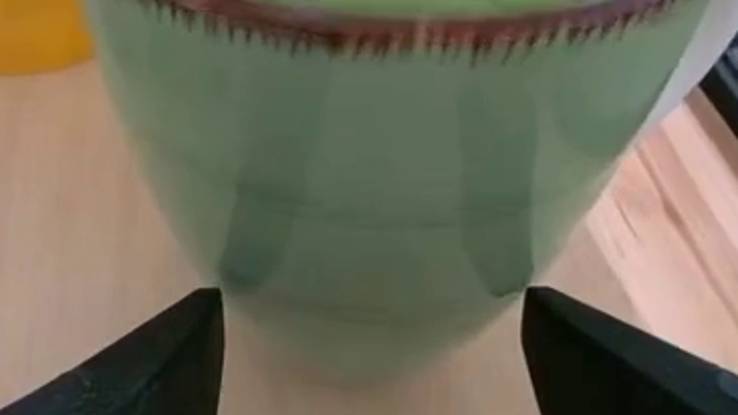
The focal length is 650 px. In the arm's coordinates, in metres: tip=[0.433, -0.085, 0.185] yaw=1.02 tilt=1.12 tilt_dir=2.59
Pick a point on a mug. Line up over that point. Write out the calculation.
Mug: at (398, 73)
Going straight down, the gripper lands at: (379, 336)
Gap right in the image ≈ -0.003 m
Gap up in the image ≈ -0.011 m (measured parallel to the ground, though from here the point appears above the landing spot)
Image right, in the arm's axes = (cos(yaw), sin(yaw)) = (cos(1.02), sin(1.02)) = (0.523, 0.852)
Image up, in the arm's axes = (-sin(yaw), cos(yaw)) = (-0.852, 0.523)
Move = gap right × image right + gap up × image up = -0.003 × (0.523, 0.852) + (-0.011) × (-0.852, 0.523) = (0.008, -0.008) m
New position = tip + move = (0.433, -0.085) + (0.008, -0.008) = (0.441, -0.093) m
Length of the move = √(0.008² + (-0.008)²) = 0.011 m
Lined up before the move (within 0.02 m)? 0.011 < 0.02, so yes
